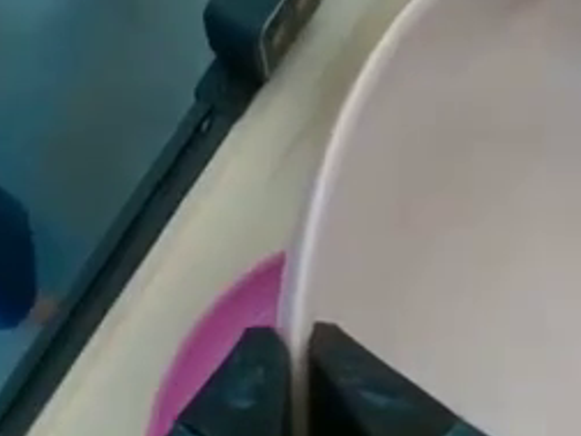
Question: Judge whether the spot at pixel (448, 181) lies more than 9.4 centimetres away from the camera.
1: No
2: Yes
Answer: 2

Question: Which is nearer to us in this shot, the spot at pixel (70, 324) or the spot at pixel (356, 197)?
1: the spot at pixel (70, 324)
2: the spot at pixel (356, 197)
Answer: 2

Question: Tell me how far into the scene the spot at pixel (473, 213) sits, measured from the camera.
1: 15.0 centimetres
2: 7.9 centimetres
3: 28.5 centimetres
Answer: 1

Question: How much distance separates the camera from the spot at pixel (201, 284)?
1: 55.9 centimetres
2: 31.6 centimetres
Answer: 2

